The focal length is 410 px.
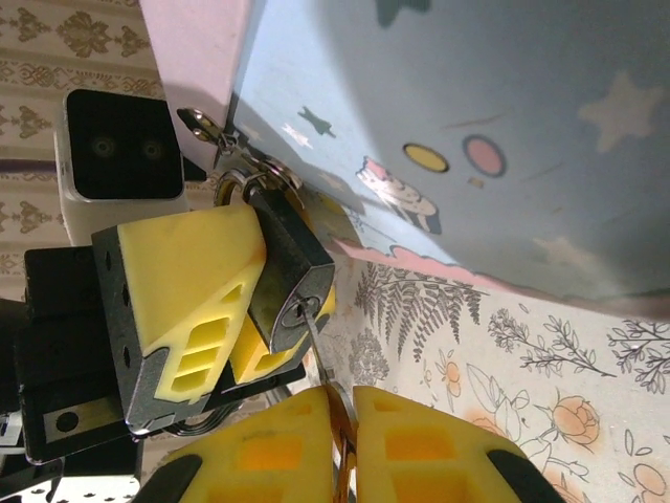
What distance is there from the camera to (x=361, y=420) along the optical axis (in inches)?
2.89

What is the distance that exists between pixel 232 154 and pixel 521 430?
0.156 metres

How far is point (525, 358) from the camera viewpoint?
16.6cm

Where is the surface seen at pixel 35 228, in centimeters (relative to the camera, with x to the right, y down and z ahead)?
(-46.0, -3.4, 61.4)

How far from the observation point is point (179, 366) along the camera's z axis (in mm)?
108

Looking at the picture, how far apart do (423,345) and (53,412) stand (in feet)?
0.588

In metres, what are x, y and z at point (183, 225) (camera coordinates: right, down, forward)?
(-0.037, -0.006, 0.099)

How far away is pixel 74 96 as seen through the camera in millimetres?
145

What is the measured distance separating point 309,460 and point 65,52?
0.766m

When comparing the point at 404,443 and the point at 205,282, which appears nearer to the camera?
the point at 404,443

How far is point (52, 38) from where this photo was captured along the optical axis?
24.00 inches

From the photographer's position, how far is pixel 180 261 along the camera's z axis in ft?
0.317

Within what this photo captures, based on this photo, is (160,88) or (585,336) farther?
(160,88)

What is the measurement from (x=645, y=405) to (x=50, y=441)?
0.600 feet

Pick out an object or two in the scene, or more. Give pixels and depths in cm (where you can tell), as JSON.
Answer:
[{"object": "dark padlock", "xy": [285, 275], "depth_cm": 9.4}, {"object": "pale blue cartoon tin", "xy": [471, 115]}, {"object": "keyhole", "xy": [300, 309], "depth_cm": 10.2}, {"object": "key", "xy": [337, 411], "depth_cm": 8.1}]

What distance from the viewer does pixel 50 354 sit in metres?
0.129

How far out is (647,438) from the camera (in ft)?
0.396

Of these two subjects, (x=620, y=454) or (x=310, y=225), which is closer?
(x=310, y=225)
